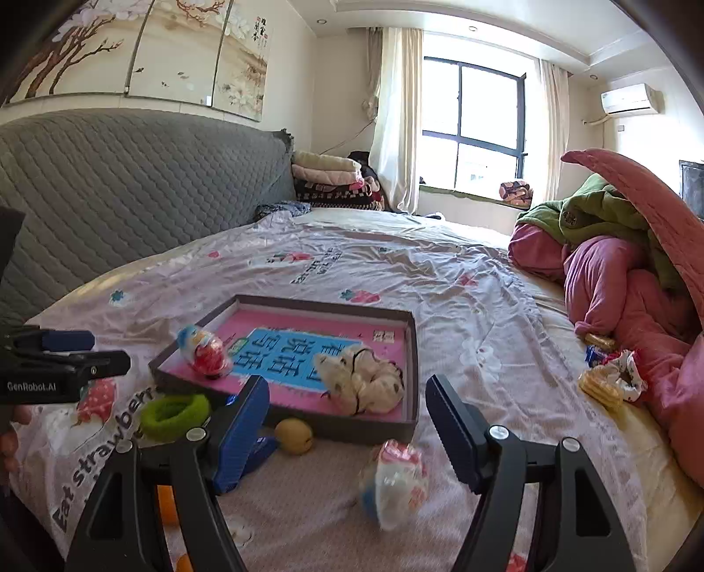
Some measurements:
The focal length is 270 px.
greater camera distance (the point at x=235, y=214, the point at x=319, y=140) - the point at x=319, y=140
straight-line distance the point at x=336, y=313 to the point at x=327, y=400 - 18 centimetres
the point at x=327, y=400 camera depth - 27 centimetres
camera range gap the point at x=468, y=158 over the point at x=409, y=154 - 53 centimetres
sensor-to-point at x=175, y=335 distance - 36 centimetres
